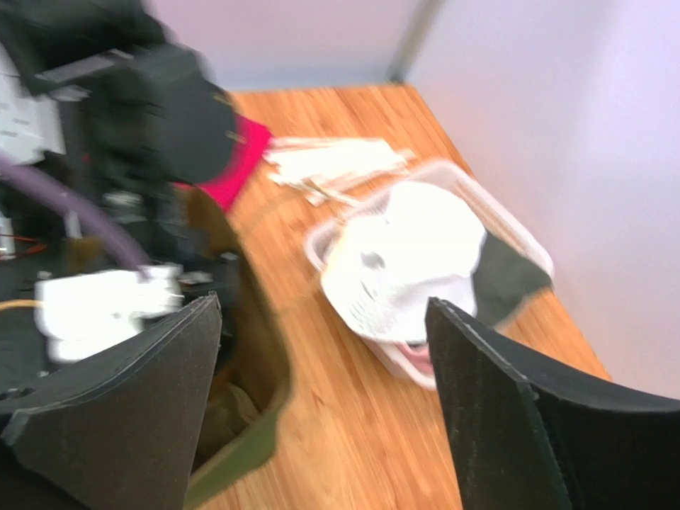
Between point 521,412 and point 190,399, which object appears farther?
point 190,399

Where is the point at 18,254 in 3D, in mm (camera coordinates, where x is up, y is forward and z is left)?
(1, 574, 417)

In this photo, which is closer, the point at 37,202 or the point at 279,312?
the point at 37,202

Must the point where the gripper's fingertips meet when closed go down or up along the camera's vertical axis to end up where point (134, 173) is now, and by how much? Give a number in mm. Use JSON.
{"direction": "up", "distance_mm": 64}

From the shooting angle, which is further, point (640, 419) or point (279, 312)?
point (279, 312)

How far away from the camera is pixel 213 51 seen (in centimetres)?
84.5

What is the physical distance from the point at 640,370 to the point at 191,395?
82.4cm

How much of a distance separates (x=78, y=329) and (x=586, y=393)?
9.40 inches

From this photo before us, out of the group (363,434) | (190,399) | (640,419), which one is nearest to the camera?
(640,419)

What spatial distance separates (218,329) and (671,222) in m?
0.72

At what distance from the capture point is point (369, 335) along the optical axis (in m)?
0.54

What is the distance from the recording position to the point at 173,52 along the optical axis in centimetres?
22.2

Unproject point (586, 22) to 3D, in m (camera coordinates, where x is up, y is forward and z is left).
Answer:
(0.353, 0.698, -0.374)

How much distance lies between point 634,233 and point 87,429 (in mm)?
800

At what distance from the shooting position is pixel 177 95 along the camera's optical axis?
0.22 m

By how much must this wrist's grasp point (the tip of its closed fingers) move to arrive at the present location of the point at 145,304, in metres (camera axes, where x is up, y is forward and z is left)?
(-0.011, 0.105, 0.104)

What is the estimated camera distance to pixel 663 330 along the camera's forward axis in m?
0.70

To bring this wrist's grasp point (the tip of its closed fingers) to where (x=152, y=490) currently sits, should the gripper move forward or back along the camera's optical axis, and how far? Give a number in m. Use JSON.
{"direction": "back", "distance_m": 0.058}

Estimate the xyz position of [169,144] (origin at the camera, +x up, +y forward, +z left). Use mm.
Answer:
(54, 221, 84)

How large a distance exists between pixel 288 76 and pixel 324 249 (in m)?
0.51

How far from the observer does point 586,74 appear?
714 millimetres

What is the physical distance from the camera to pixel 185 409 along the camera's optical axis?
0.11 meters

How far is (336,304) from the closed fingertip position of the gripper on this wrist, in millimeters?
414

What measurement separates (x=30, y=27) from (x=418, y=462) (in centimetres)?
60.6

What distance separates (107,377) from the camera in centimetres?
8.1

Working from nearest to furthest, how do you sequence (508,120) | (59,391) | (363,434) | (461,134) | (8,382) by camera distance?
(59,391) < (8,382) < (363,434) < (508,120) < (461,134)

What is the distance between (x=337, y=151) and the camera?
85.9cm
